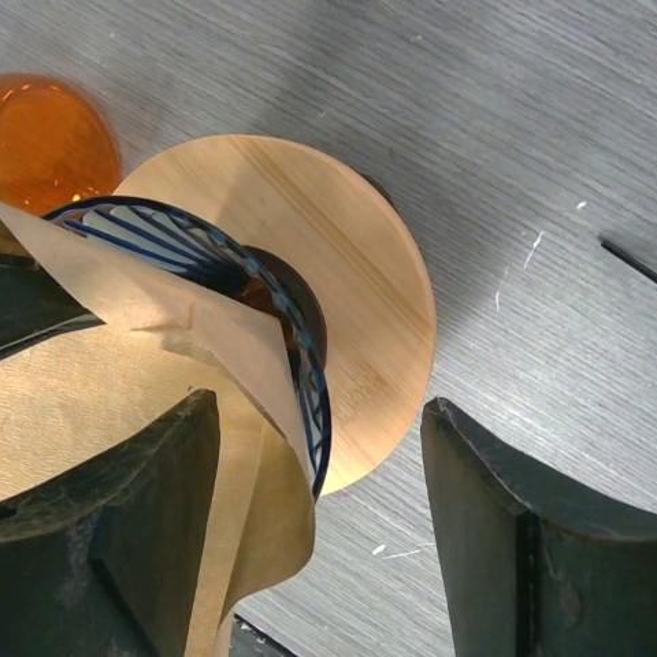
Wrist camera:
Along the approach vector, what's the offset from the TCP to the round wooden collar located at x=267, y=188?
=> approx. 2.4 inches
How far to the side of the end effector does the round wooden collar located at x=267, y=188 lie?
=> left 0.6 inches
